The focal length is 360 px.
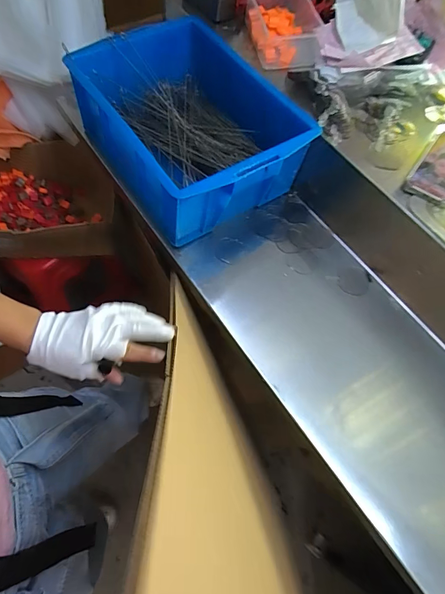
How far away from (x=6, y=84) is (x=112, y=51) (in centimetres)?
36.8

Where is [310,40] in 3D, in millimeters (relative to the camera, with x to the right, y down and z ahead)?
(148, -477, 732)

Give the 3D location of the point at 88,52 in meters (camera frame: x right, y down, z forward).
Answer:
(-0.273, -0.469, 0.693)

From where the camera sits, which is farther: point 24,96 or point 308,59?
point 24,96

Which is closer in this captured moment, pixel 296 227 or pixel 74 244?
pixel 296 227

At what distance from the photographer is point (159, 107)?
2.375 ft

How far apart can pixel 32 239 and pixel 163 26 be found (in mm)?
548

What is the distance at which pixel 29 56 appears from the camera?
2.687ft

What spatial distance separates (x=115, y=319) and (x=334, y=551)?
3.762ft

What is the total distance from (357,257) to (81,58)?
0.658 metres

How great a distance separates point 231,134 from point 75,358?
580 millimetres

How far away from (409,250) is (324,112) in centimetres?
30.7

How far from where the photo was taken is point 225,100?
0.788 meters

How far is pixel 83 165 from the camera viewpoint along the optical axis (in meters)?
0.980

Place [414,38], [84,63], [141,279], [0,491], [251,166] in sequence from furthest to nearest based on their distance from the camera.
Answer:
[141,279]
[414,38]
[84,63]
[251,166]
[0,491]

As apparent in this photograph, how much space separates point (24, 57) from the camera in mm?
817

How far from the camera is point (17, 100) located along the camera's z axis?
87.2 centimetres

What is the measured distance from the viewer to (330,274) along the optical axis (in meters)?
0.716

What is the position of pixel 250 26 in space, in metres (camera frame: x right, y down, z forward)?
(0.039, -0.548, 0.779)

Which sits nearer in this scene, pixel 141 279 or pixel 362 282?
pixel 362 282

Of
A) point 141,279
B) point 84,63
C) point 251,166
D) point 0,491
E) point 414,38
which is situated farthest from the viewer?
point 141,279

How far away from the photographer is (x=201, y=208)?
2.044 ft

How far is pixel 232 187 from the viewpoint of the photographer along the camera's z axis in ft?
1.947
